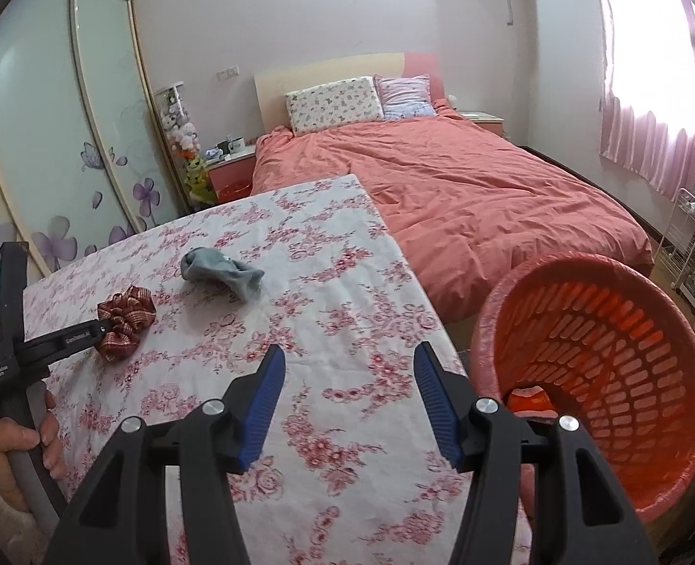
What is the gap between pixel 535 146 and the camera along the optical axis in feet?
7.736

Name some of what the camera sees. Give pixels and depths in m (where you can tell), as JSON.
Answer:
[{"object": "coral cover", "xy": [471, 193], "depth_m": 0.895}, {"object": "white wire rack", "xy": [690, 236]}, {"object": "orange basket", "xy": [600, 374]}]

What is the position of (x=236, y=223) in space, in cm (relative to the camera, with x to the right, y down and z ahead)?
(-15.4, -8.2, 38.2)

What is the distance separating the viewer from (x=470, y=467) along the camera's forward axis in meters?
0.062

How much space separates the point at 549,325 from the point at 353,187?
32.8 cm

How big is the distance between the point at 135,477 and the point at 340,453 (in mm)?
123

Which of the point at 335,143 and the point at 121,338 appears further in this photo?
the point at 335,143

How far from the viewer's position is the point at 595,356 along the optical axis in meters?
0.274

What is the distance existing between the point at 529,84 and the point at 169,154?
137.46 inches

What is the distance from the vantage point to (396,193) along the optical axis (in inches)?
37.49

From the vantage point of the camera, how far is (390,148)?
141.0cm

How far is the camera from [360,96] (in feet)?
5.990

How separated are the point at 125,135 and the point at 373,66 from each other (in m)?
1.890

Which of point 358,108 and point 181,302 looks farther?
point 358,108

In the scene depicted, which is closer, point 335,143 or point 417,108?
point 335,143

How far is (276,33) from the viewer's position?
5.201ft

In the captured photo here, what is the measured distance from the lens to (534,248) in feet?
2.055

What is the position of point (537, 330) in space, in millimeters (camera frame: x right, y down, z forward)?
(232, 59, 300)
